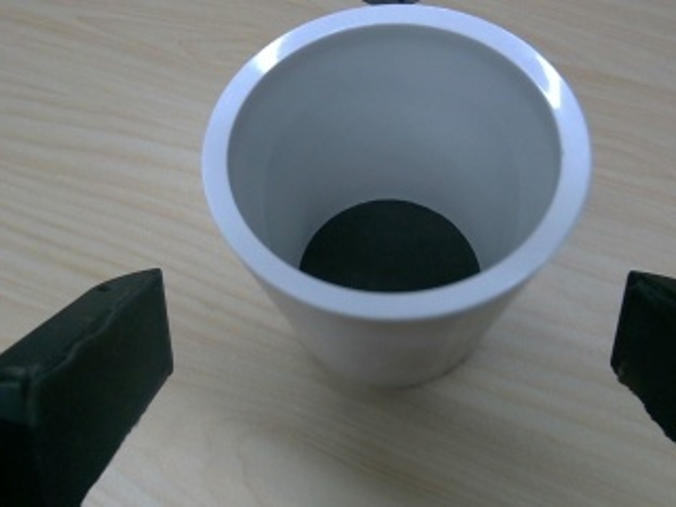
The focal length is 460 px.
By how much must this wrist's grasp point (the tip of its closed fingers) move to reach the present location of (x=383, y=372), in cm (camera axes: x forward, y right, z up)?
(3.7, 0.3, -3.2)

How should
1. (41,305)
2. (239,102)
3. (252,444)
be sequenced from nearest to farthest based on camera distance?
(239,102) → (252,444) → (41,305)

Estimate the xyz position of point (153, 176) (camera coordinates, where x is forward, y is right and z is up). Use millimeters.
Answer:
(225, -90, 38)

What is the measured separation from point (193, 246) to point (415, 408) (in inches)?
4.64

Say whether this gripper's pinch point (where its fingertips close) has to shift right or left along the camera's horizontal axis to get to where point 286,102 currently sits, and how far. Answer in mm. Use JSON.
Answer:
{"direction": "left", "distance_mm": 27}

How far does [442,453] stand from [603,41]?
0.223m

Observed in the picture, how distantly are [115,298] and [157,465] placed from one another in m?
0.124

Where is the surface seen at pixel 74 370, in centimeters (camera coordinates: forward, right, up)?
(6.2, -3.5, -1.6)

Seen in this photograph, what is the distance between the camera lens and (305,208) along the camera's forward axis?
17.0cm

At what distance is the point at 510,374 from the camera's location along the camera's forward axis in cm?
17.1

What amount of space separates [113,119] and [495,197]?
0.660 feet

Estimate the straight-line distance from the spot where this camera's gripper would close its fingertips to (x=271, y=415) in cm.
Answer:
9.0

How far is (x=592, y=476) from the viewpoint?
6.09 inches

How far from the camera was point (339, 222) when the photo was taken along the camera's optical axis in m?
0.184

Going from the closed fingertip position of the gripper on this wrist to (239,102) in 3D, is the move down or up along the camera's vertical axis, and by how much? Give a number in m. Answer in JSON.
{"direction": "up", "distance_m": 0.046}

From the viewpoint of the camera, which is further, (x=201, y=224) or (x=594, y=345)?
(x=201, y=224)

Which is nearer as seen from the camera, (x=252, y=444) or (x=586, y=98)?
(x=252, y=444)

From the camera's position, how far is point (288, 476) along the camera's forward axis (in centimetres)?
16.4

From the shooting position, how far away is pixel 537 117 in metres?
0.118

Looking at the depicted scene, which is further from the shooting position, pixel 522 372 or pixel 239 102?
pixel 522 372

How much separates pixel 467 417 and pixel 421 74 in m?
0.119

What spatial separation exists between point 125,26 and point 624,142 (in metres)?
0.281

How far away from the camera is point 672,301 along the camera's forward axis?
0.234 ft

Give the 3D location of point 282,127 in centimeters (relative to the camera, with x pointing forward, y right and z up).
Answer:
(13.8, -1.7, 3.8)

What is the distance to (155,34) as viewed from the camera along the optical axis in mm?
269

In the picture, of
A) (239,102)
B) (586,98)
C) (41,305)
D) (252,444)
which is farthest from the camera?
(586,98)

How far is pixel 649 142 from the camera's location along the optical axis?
0.683 feet
